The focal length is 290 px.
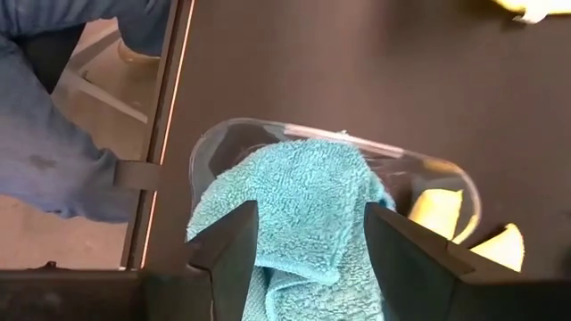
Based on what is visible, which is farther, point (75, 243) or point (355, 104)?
point (75, 243)

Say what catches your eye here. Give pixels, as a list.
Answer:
- turquoise cloth [299, 209]

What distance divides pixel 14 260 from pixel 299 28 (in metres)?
1.315

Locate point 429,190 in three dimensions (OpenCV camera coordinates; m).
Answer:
(0.130, 0.025, 0.262)

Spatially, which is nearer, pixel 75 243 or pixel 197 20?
pixel 197 20

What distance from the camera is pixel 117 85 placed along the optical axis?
3.330 ft

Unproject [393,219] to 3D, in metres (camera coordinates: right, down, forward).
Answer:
(0.032, 0.017, 0.087)

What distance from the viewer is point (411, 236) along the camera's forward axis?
0.247 ft

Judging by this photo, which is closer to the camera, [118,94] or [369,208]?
[369,208]

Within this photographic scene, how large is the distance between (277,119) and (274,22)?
92mm

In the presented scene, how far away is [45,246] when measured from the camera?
1.009 metres

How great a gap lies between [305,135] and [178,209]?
13.6cm

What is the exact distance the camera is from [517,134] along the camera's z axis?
267 millimetres

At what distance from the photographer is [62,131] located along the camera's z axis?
1.579 feet

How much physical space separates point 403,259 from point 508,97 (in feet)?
0.896

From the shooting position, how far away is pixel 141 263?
0.265 meters

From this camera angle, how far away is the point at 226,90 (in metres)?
0.270

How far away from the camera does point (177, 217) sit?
267 millimetres
